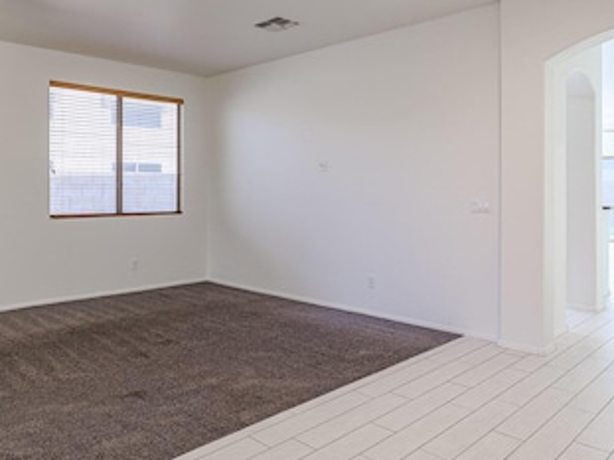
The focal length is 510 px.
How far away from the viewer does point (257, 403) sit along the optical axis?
3173mm

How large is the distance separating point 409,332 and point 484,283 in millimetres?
754

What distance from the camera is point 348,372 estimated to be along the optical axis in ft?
12.5

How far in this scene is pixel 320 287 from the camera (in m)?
5.83

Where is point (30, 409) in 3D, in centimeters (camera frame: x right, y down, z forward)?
(-164, 106, 284)

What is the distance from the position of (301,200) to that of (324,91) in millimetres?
1244

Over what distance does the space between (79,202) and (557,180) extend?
15.4 feet

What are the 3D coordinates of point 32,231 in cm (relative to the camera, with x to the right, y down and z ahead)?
(-296, 3, 501)

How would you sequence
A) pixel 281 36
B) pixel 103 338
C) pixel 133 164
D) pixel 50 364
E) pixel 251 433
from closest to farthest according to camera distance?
1. pixel 251 433
2. pixel 50 364
3. pixel 103 338
4. pixel 281 36
5. pixel 133 164

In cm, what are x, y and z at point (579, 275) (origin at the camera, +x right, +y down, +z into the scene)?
(265, 42, 590)

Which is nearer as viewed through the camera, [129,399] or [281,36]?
[129,399]

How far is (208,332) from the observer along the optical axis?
180 inches

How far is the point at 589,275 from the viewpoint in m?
5.86

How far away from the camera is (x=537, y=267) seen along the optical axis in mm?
4347

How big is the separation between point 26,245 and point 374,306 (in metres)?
3.68

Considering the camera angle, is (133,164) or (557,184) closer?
(557,184)

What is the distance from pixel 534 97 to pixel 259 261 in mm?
3448

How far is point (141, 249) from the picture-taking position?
6.11m

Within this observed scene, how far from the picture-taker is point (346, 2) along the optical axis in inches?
165

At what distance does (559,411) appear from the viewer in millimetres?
3363

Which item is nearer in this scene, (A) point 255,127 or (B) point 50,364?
(B) point 50,364

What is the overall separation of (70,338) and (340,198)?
3041 millimetres

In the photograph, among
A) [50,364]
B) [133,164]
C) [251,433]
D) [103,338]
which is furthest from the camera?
[133,164]
